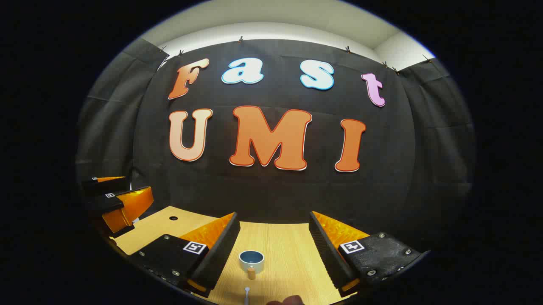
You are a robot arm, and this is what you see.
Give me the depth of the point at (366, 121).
roughly 58.9cm

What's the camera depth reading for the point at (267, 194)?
roughly 63.8cm

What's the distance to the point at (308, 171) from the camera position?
roughly 61.4cm

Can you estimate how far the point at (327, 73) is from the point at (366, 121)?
roughly 37.4cm

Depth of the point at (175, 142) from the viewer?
roughly 58.3cm

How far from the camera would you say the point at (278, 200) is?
roughly 64.4cm

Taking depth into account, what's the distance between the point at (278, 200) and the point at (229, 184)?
roughly 25.5cm

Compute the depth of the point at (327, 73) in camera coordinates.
roughly 57.6cm

